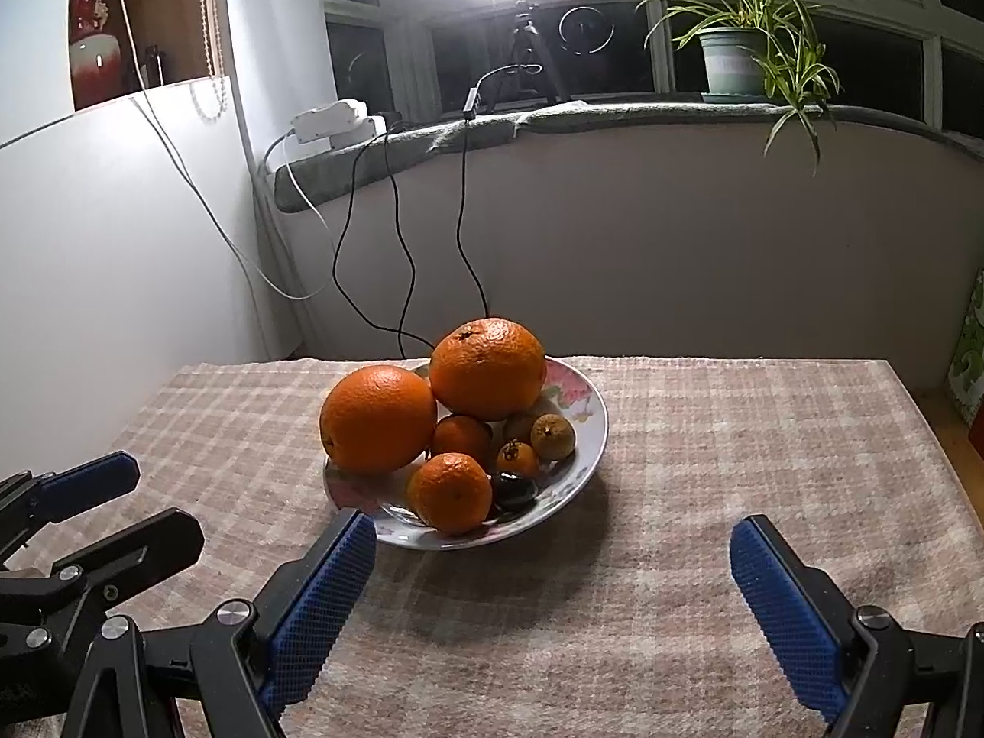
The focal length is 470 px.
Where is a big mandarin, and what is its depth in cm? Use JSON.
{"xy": [378, 416], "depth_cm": 24.0}
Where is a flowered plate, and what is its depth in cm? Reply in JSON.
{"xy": [569, 392], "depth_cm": 30.4}
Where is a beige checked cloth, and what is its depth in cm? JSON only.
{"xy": [565, 706], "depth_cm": 16.3}
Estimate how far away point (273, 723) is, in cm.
4.4
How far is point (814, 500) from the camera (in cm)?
23.5
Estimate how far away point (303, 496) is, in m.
0.29
